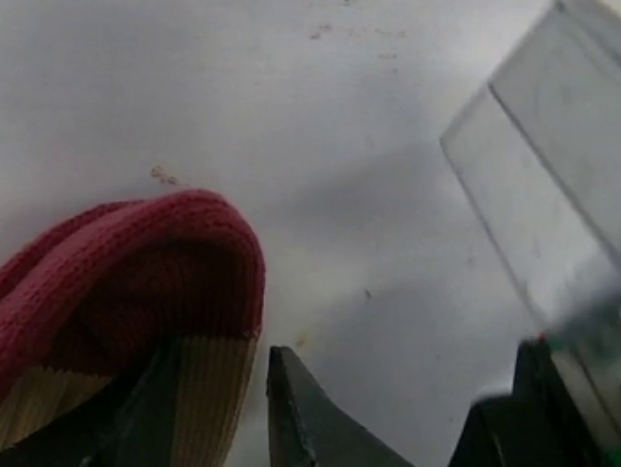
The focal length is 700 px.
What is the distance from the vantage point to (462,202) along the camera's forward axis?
19.2 cm

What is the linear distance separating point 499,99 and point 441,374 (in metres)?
0.13

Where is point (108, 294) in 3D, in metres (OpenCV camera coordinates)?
(-0.039, 0.012, 0.131)

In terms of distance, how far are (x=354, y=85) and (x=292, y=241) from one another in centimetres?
3.9

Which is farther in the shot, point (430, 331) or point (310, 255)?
point (430, 331)

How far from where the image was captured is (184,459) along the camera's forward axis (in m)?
0.15

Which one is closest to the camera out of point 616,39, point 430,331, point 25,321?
point 616,39

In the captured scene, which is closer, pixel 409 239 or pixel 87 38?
pixel 87 38

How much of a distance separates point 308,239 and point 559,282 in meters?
0.10

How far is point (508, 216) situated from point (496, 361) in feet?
0.49

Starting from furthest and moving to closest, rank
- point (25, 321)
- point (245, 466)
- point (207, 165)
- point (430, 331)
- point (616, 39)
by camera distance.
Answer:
point (430, 331) → point (245, 466) → point (207, 165) → point (25, 321) → point (616, 39)

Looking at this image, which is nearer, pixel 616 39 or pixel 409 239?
pixel 616 39

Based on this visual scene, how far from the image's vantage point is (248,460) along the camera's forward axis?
0.17 metres

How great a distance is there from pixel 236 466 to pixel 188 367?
0.126ft

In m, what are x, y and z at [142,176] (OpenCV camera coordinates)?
(-0.035, -0.012, 0.141)

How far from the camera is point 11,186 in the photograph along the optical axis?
0.13 metres

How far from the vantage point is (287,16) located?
6.01 inches

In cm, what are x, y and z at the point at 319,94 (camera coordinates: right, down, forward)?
(0.2, -3.1, 16.1)

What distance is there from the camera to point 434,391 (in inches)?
7.94

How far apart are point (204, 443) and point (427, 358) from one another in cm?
7.4

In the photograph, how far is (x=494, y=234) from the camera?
7.5 centimetres

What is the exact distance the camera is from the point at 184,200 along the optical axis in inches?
5.13

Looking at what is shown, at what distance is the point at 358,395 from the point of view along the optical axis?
0.19 m
